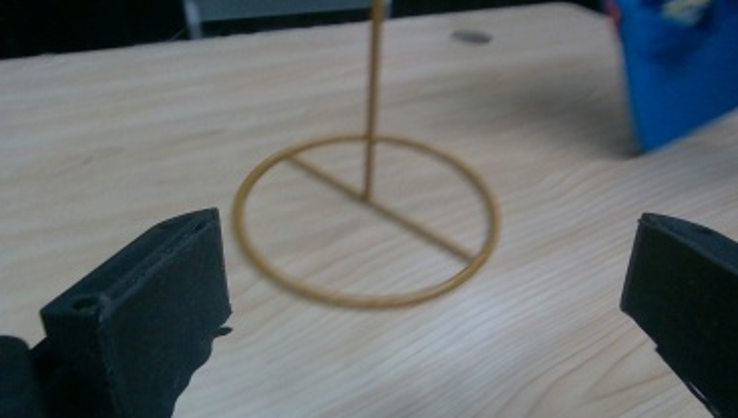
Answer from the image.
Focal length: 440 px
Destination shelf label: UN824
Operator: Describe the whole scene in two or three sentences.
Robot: A thin gold-coloured stand with a ring-shaped base and an upright rod sits on a pale wood-grain surface. Two dark gripper fingers reach in from the left and right edges. A blurry bright blue object is partly visible at the upper right, and the far background is dark.
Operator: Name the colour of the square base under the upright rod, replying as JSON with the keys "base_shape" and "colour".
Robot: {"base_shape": "round ring, not square", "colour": "gold"}
Operator: Is the surface at x=256, y=220 nearer than 10 centimeters to the camera or not?
Robot: No.
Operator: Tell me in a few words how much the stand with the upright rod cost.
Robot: The photo can't show its price.
Operator: Work out which of the surface at x=586, y=69 and the point seen at x=706, y=55 is closer to the camera.
Robot: The point seen at x=706, y=55.
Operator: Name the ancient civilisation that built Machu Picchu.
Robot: Machu Picchu was built by the Inca.
Operator: Could you check if the surface at x=13, y=37 is closer to the camera than 100 centimeters?
Robot: No.
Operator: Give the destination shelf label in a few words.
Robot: UN824
Operator: Of the surface at x=467, y=129 and the surface at x=395, y=214, which sits deeper in the scene?
Robot: The surface at x=467, y=129.
